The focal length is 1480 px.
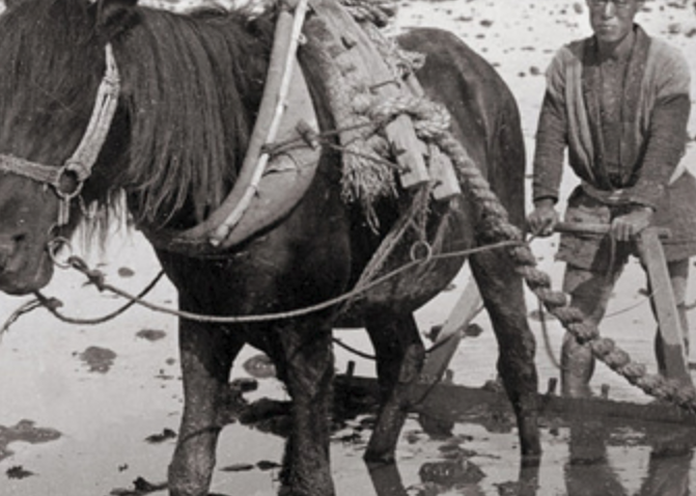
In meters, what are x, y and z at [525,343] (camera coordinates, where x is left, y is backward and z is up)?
(-0.78, -6.58, -0.42)

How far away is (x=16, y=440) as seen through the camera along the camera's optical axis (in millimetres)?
6746

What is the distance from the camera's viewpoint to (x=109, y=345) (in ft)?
27.4

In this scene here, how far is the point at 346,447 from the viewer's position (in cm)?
682

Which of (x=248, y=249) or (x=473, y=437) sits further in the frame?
(x=473, y=437)

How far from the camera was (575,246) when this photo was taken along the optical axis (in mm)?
6913

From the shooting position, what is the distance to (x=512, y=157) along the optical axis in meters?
6.77

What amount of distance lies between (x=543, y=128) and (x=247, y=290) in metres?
2.32

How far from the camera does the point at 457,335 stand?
23.2ft

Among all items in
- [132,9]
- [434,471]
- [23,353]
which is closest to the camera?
[132,9]

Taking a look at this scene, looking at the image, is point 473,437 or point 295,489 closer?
point 295,489

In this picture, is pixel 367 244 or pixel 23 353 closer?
pixel 367 244

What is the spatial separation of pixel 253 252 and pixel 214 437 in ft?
2.58

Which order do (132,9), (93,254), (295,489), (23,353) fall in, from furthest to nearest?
(93,254) → (23,353) → (295,489) → (132,9)

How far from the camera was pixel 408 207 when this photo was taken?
5.42 meters

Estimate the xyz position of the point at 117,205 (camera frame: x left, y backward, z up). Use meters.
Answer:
(0.73, -4.68, 0.13)

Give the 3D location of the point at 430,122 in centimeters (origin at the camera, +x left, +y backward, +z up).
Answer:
(-30, -535, 45)

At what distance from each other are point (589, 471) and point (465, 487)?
1.87 ft

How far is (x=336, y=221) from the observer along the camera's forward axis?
515 centimetres

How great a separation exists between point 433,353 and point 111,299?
114 inches

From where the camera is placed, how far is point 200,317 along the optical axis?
4864mm

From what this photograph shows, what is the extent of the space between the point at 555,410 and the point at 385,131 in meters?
2.34

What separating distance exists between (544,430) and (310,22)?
268cm
